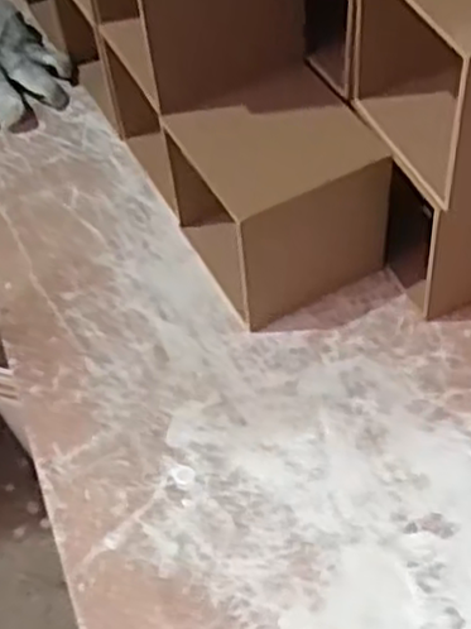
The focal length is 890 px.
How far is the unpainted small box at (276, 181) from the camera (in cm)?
58.7
